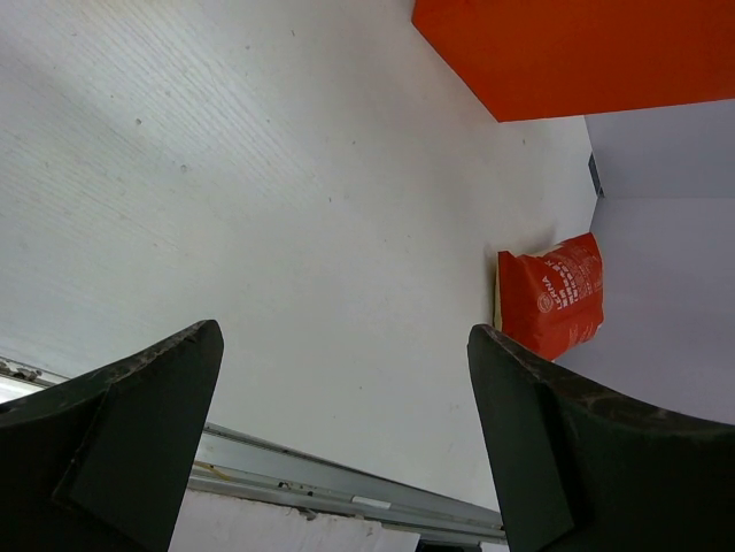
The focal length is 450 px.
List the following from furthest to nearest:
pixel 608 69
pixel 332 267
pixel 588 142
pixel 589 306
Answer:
1. pixel 588 142
2. pixel 589 306
3. pixel 608 69
4. pixel 332 267

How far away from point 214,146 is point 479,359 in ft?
0.732

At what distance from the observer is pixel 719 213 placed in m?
0.868

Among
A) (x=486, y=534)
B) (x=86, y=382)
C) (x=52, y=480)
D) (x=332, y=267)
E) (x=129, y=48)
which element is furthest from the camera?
(x=486, y=534)

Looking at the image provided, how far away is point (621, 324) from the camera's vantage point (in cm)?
87.3

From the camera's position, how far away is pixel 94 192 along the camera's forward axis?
0.235 metres

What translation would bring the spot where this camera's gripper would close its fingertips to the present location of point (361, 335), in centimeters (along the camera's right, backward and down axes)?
(0.8, -26.2, 3.3)

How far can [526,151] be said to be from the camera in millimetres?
646

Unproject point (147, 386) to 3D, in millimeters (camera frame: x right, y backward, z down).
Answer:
(-47, -100, 24)

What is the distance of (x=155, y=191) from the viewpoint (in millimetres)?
259

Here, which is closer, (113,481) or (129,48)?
(113,481)

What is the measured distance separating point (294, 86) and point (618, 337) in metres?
0.812

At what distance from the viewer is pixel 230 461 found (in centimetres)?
32.2

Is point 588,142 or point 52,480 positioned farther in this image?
point 588,142

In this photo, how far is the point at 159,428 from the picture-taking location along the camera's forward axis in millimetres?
105

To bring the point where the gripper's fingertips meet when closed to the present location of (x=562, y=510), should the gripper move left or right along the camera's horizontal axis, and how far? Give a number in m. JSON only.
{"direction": "right", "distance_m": 0.042}

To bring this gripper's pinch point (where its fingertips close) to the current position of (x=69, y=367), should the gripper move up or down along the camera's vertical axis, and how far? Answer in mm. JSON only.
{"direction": "down", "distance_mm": 29}

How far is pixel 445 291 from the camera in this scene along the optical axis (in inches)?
20.31

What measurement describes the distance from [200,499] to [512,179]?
53.3cm

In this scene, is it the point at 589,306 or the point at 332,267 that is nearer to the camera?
the point at 332,267

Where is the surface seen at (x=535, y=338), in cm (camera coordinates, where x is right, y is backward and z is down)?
(23.0, -58.4, 7.6)

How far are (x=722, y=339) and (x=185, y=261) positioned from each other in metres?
0.900

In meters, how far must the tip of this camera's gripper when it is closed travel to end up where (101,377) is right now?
0.074

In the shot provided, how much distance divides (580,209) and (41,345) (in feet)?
2.911

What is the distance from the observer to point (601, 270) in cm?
69.0

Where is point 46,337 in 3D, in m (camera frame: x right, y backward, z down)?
(-0.158, -0.226, 0.029)

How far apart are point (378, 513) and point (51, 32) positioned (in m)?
0.474
